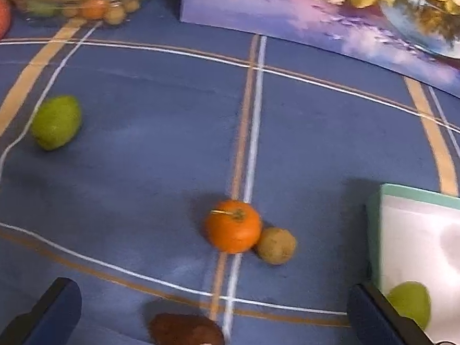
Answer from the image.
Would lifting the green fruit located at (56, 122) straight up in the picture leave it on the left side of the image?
yes

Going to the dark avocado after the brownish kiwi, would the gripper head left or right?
left

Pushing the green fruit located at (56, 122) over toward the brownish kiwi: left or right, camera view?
right

